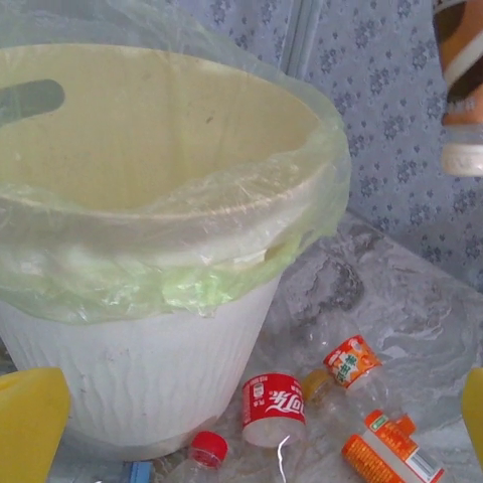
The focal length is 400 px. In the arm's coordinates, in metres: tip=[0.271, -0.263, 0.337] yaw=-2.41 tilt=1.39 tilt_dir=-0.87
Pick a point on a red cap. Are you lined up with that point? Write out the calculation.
Red cap: pixel (209, 448)
Where the gripper would land if it went straight down: below the image
Gap right in the image ≈ 0.000 m
Gap up in the image ≈ 0.115 m
Image right, in the arm's axes = (cos(yaw), sin(yaw)) = (cos(-2.41), sin(-2.41)) = (-0.744, -0.668)
Image up, in the arm's axes = (-sin(yaw), cos(yaw)) = (0.668, -0.744)
Move = gap right × image right + gap up × image up = 0.000 × (-0.744, -0.668) + 0.115 × (0.668, -0.744) = (0.077, -0.086) m
New position = tip + move = (0.271, -0.263) + (0.077, -0.086) = (0.348, -0.349) m
Length of the move = √(0.077² + (-0.086)²) = 0.115 m
Lined up (within 0.02 m)? 0.115 ≥ 0.02, so no
